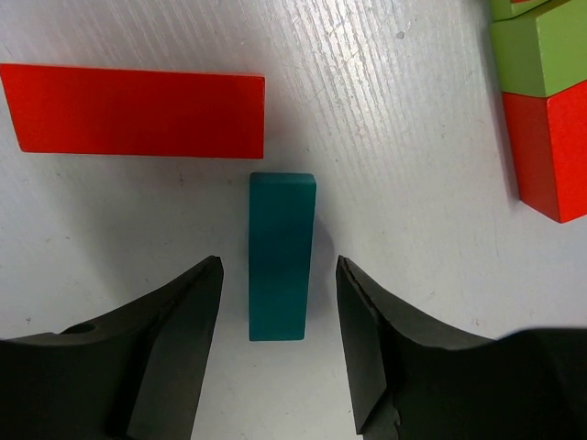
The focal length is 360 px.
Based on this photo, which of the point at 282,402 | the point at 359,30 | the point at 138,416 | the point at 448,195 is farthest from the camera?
the point at 282,402

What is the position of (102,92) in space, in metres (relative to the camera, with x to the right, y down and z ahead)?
(-0.057, -0.039, 0.105)

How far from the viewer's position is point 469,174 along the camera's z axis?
5.89 inches

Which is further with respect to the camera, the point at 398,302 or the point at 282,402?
the point at 282,402

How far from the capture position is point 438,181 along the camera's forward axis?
0.150 m

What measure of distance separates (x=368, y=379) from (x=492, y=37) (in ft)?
0.405

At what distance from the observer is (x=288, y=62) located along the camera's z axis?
0.127m

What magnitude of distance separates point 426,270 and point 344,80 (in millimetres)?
94

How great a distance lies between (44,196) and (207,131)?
80 millimetres

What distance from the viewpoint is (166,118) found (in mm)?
109

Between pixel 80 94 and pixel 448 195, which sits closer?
pixel 80 94

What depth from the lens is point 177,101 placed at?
0.108m

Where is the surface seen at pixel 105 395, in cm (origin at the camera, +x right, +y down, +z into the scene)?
(-3.2, 2.9, 6.0)

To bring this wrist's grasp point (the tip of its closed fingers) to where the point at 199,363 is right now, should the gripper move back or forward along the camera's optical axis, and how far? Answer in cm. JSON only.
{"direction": "back", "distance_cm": 3.1}

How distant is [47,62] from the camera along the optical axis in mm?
122

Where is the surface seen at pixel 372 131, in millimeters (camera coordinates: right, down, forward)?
(31, -37, 140)

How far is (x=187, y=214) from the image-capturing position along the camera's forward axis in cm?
14.9

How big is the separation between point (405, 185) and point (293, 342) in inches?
3.71

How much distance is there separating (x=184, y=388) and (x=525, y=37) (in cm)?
14.9

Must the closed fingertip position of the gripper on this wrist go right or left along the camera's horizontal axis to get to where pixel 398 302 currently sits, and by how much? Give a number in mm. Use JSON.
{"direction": "right", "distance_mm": 35}

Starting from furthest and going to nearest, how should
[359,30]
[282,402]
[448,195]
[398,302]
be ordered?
[282,402] > [448,195] > [359,30] > [398,302]

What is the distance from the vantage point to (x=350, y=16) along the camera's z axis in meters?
0.122

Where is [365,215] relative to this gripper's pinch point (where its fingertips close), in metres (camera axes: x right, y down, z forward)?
(0.037, -0.021, 0.005)

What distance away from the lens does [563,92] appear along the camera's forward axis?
114 millimetres

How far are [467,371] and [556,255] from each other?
0.161m

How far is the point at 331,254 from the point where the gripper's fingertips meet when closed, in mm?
26
